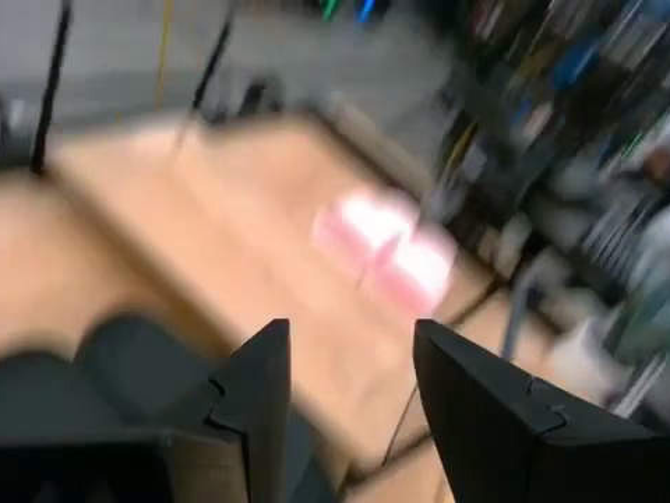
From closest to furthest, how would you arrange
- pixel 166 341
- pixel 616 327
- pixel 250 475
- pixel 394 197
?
pixel 250 475 → pixel 166 341 → pixel 616 327 → pixel 394 197

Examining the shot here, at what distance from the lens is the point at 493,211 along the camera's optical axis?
0.827m

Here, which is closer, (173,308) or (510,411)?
(510,411)

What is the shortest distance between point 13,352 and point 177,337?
0.358 feet

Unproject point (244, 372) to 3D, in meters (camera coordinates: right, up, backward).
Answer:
(-0.015, -0.020, -0.075)

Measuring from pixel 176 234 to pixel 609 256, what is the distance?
2.799 feet

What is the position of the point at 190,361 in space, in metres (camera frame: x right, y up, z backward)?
(-0.110, -0.083, -0.337)

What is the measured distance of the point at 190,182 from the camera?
44.2 centimetres

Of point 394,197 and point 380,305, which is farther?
point 394,197

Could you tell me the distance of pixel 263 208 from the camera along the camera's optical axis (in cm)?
48.2

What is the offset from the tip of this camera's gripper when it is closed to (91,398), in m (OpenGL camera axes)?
(-0.160, -0.074, -0.168)

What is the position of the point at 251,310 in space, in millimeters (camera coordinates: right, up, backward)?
(-71, -50, -381)

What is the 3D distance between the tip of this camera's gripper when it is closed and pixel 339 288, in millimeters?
362

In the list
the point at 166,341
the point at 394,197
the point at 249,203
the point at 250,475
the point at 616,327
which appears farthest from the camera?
the point at 394,197

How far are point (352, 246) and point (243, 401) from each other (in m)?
0.512

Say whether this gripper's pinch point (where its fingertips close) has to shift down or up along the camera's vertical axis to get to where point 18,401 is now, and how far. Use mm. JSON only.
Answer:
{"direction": "down", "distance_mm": 68}

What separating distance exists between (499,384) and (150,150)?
17.37 inches

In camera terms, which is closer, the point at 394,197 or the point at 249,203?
the point at 249,203

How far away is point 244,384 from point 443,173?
88.9 cm

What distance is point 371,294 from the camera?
0.497m

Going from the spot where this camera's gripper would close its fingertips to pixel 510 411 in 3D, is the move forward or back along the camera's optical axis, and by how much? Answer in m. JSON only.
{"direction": "back", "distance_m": 0.046}

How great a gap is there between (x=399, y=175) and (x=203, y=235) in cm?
51.1

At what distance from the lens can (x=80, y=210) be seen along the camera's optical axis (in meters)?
0.403

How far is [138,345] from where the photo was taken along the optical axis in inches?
12.60

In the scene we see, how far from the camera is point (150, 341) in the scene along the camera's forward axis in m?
0.328

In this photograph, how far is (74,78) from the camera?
5.980 feet

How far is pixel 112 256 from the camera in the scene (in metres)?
0.390
